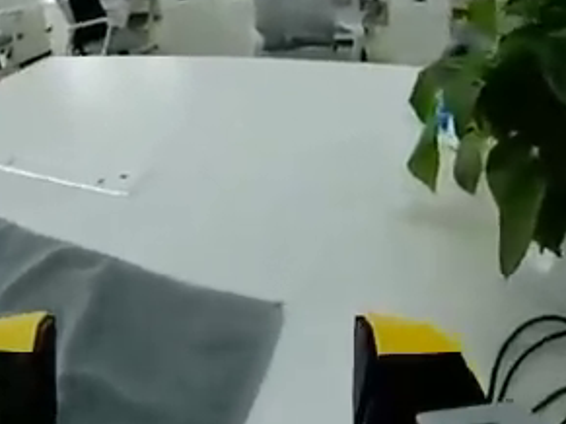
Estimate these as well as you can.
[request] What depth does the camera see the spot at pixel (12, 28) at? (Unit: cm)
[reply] 303.9cm.
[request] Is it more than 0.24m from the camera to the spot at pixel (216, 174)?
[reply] Yep.
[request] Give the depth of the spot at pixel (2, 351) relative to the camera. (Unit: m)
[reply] 0.074m.
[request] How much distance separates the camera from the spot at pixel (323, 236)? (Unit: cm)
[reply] 44.4cm.
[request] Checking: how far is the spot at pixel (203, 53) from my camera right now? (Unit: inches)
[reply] 103.8in.
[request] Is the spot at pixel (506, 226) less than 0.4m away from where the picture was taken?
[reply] Yep.
